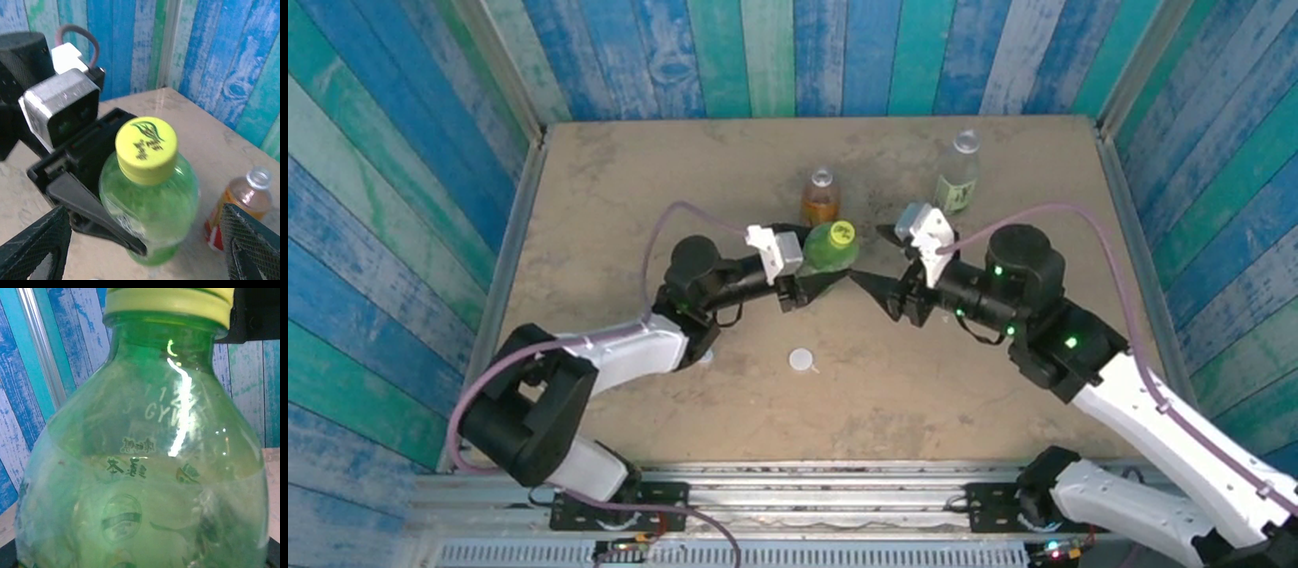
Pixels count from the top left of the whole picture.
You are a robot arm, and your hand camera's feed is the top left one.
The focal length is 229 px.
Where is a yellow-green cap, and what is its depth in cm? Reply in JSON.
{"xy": [146, 142], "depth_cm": 10.4}
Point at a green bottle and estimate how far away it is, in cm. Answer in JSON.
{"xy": [153, 201], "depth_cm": 12.6}
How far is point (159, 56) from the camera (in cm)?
88.6
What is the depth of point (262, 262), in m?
0.063
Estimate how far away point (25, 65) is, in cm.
19.2
